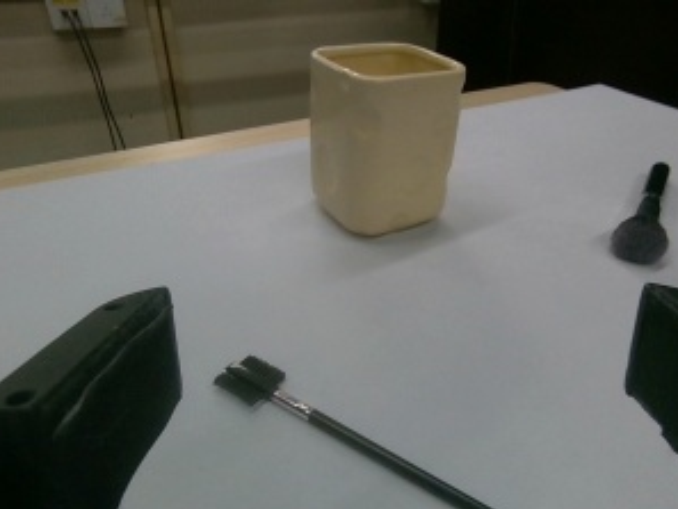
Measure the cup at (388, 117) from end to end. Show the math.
Physical size ≈ 13.3 cm
Edges: (388, 44), (388, 231)
Size in pixels = 231 - 44 = 187 px
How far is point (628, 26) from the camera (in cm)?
111.4
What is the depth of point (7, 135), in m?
1.242
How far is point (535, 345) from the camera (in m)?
0.264
